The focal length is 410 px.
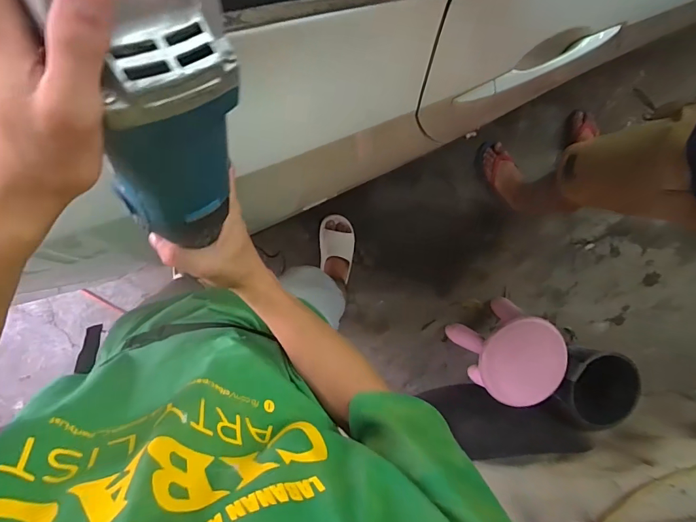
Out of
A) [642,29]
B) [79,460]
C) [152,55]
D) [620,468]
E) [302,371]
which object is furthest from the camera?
[620,468]

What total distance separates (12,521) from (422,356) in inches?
51.87

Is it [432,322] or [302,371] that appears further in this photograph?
[432,322]

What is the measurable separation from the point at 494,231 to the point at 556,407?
0.647 metres

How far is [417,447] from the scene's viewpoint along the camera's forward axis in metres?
0.347

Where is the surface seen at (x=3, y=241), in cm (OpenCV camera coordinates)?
(-18.1, -1.0, 21.3)

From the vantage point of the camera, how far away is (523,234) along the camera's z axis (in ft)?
4.773

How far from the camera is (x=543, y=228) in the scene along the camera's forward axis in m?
1.453

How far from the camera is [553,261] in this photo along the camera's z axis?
5.017ft

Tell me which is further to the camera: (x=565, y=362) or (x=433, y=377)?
(x=433, y=377)

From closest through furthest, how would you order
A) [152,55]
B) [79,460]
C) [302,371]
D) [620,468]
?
1. [152,55]
2. [79,460]
3. [302,371]
4. [620,468]

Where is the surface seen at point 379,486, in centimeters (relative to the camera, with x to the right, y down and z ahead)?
(2.3, 16.5, 29.8)

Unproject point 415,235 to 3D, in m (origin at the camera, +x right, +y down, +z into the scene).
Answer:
(0.235, -0.090, 1.413)

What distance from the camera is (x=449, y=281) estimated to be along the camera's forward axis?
147.5cm

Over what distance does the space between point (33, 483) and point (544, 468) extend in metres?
1.312

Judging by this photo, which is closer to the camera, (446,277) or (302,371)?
(302,371)

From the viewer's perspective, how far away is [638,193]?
81.4 centimetres

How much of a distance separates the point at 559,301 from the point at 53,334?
1718 mm

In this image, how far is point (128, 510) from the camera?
238mm

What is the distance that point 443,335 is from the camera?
1476 mm

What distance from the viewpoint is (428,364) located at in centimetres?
146.4

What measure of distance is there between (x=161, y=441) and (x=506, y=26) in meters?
0.595

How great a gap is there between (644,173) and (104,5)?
90.3 centimetres
